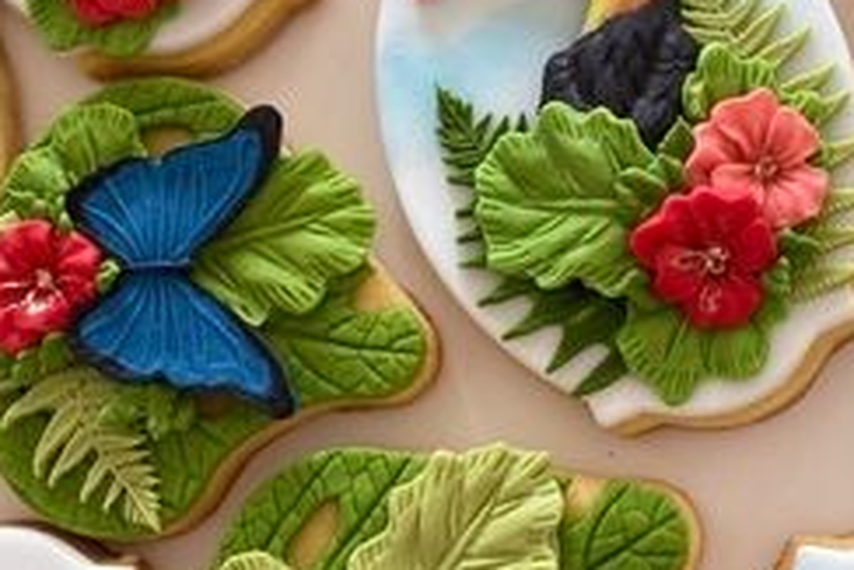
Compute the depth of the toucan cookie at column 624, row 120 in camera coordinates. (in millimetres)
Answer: 428
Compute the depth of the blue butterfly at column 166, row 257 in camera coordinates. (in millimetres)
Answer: 437
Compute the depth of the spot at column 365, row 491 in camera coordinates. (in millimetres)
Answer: 433
